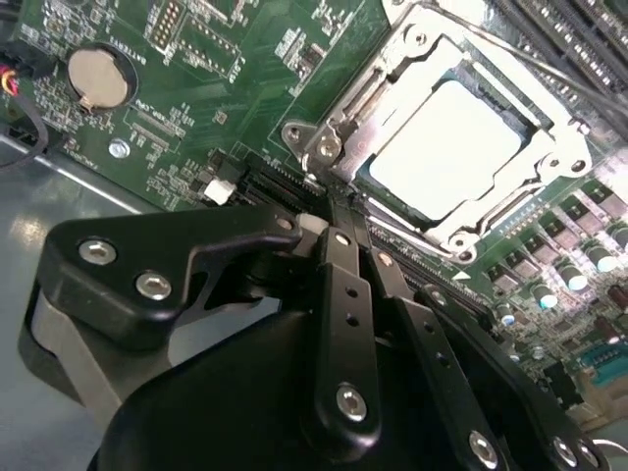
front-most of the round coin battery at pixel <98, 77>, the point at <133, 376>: the point at <133, 376>
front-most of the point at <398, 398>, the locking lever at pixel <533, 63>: the point at <398, 398>
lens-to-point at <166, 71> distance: 13 cm
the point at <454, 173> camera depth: 14 cm
